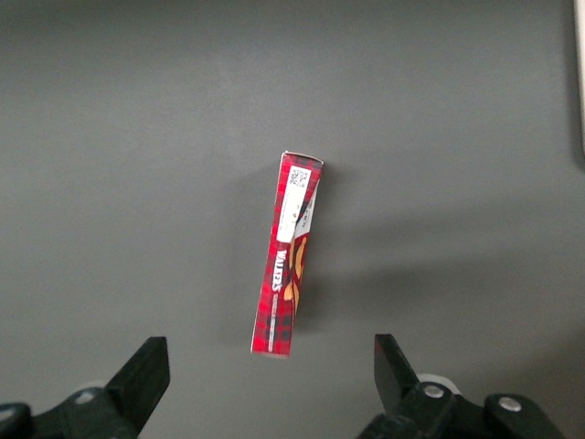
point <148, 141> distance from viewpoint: 0.440 m.
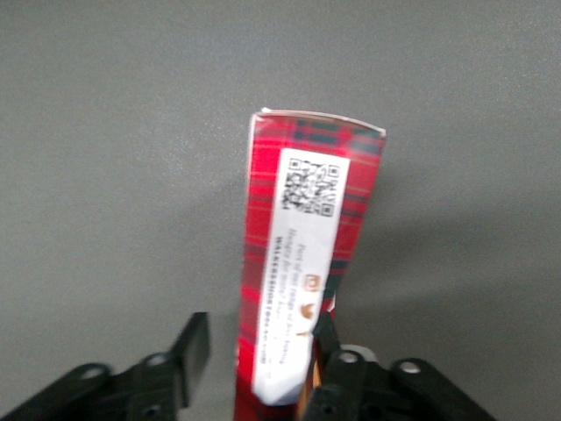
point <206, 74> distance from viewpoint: 0.195 m.
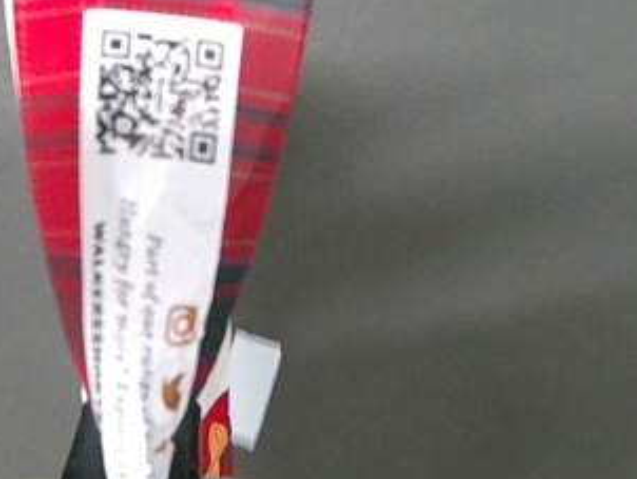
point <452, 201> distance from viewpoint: 0.276 m.
